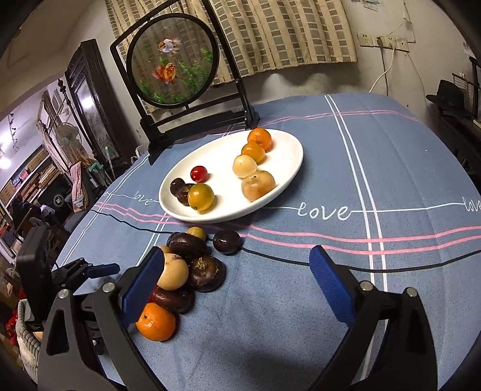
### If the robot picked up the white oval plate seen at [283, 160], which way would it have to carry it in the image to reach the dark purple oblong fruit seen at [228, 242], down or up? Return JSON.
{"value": "down"}

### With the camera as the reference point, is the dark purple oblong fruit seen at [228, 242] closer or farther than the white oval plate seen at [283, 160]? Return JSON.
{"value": "closer"}

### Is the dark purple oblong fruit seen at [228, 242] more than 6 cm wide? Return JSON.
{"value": false}

